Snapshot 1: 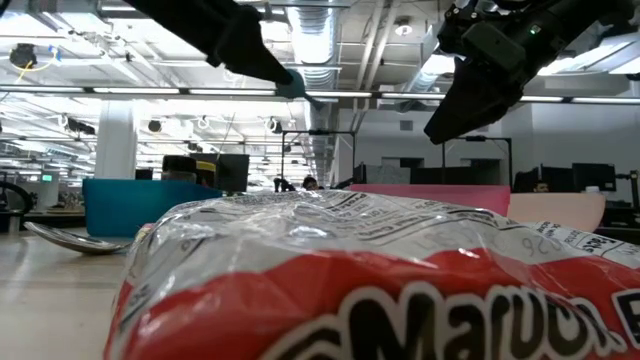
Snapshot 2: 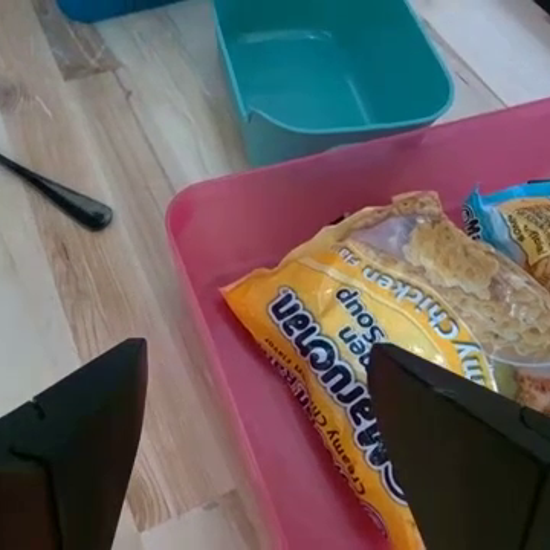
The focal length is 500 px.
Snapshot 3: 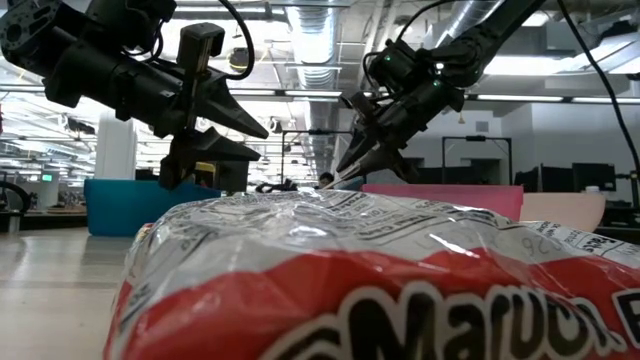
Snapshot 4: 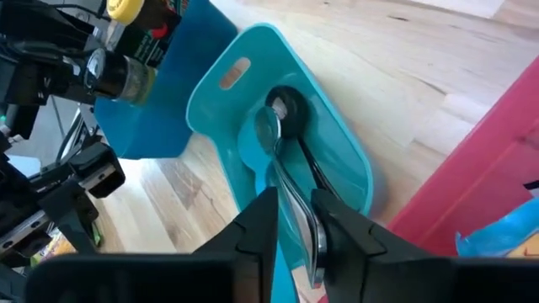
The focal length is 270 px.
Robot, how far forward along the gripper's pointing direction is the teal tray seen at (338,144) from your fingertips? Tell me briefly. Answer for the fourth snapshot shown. Roughly 3.6 inches.
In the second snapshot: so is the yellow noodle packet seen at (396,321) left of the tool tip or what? No
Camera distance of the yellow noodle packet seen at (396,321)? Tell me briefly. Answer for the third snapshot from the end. It's roughly 7.9 inches from the lens.
